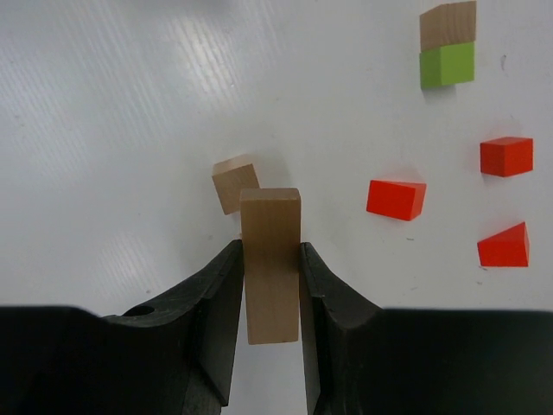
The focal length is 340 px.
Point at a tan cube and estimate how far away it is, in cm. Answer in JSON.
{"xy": [233, 175], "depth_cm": 19.1}
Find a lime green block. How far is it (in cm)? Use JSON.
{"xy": [446, 65], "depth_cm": 22.1}
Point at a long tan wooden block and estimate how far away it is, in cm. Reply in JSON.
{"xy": [270, 211], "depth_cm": 13.5}
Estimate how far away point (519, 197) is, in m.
0.287
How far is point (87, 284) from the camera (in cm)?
24.4
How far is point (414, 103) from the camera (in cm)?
25.0
